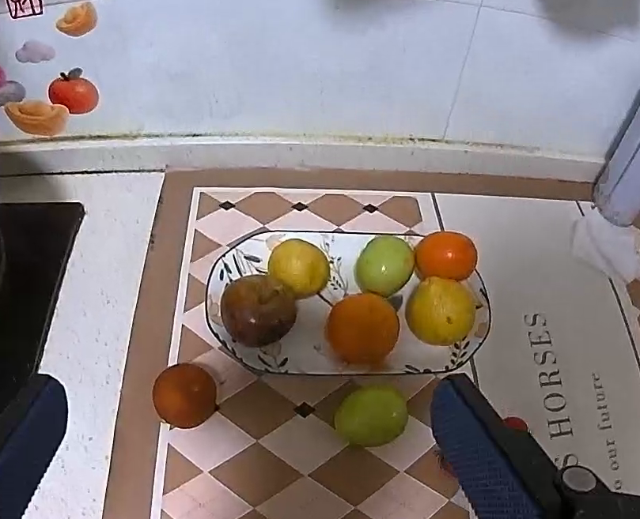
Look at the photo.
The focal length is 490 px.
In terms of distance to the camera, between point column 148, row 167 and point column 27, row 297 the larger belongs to point column 148, row 167.
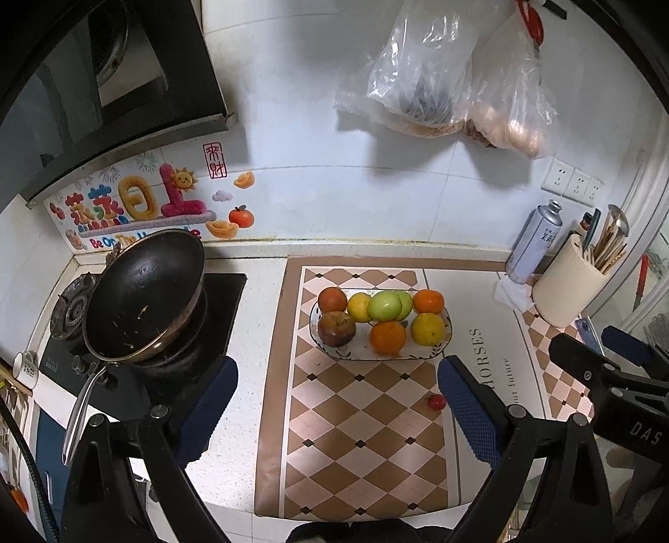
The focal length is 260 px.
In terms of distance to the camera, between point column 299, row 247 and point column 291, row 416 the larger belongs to point column 299, row 247.
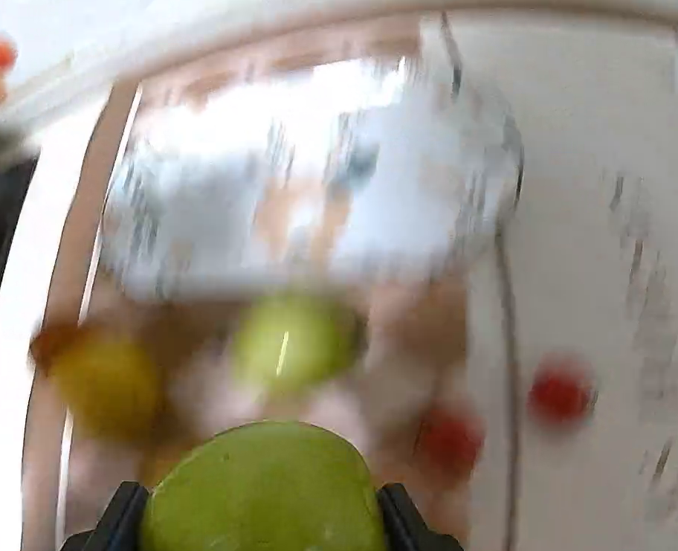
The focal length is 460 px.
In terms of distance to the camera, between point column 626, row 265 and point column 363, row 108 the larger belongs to point column 363, row 108.
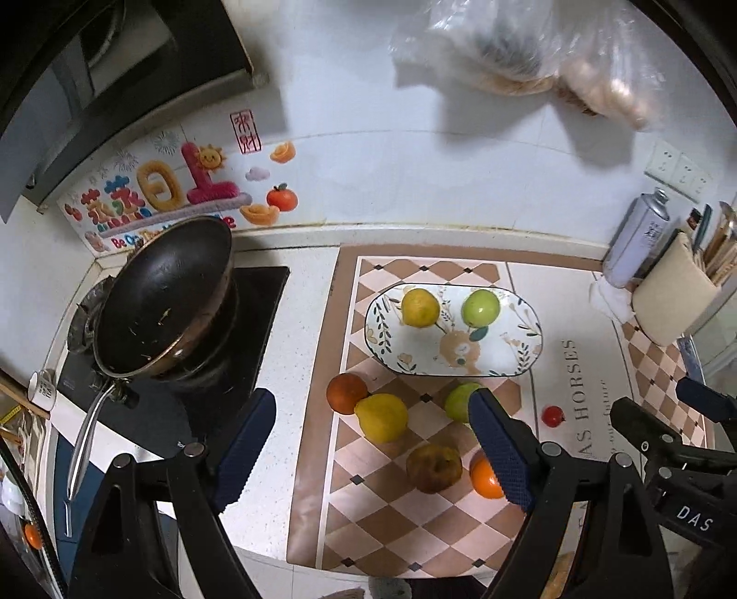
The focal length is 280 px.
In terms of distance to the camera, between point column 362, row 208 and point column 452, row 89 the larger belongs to point column 362, row 208.
